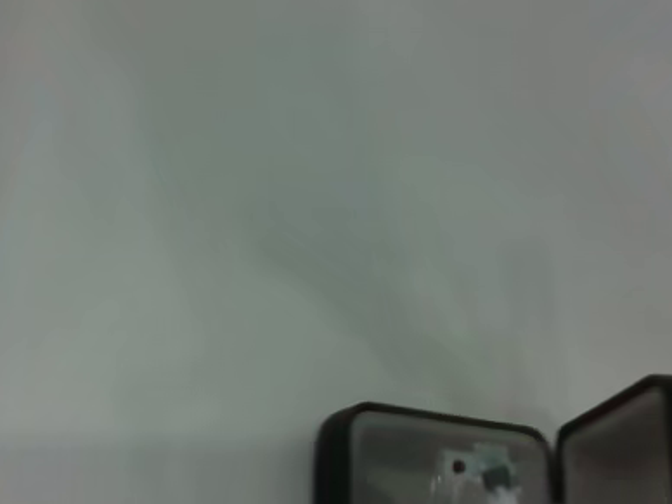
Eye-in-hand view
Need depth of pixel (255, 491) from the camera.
23.3cm.
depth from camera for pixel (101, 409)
22.2cm.
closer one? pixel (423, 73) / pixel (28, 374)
Pixel (28, 374).
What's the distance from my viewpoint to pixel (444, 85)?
29.3cm.
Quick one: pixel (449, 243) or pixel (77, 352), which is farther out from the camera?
Pixel (449, 243).
